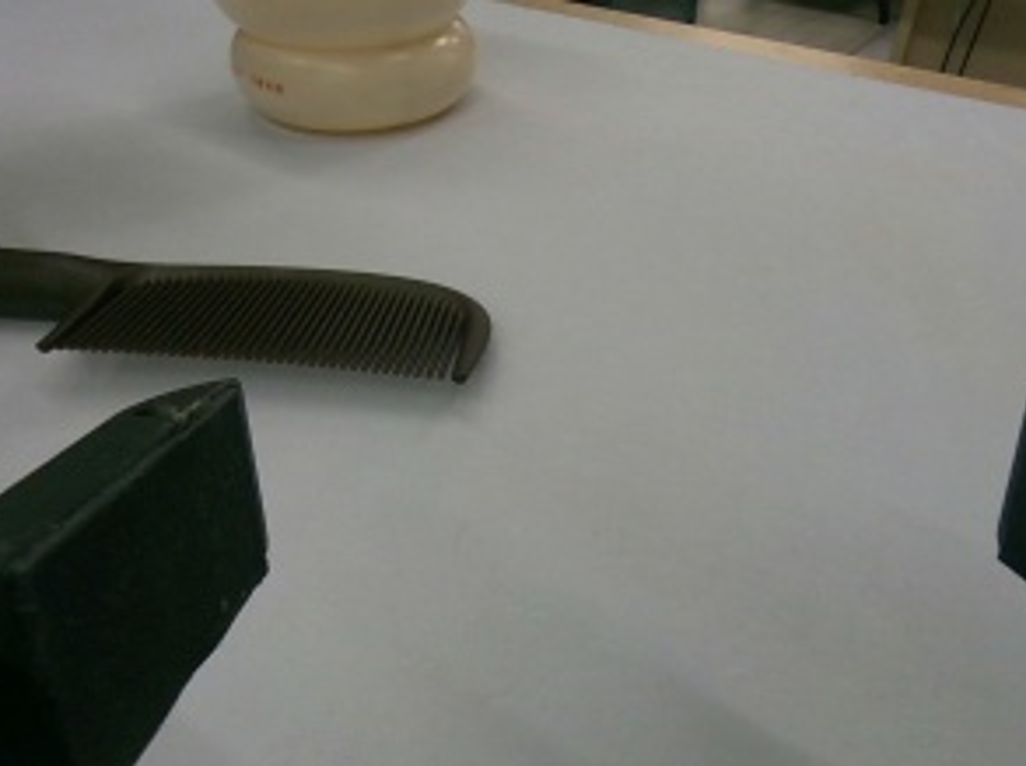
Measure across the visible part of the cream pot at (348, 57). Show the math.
Actual span ≈ 9.7 cm
Opposite edges: (232, 66), (474, 66)
Apparent span = 474 − 232 = 242 px
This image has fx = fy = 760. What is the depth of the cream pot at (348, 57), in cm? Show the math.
Distance from the camera = focal length × actual span / apparent span = 760 × 9.7 / 242 = 30.5 cm
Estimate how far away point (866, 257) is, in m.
0.24
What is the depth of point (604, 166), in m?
0.29
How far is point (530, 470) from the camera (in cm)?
17.3
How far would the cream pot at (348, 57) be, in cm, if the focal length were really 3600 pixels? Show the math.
Distance from the camera = focal length × actual span / apparent span = 3600 × 9.7 / 242 = 144.3 cm
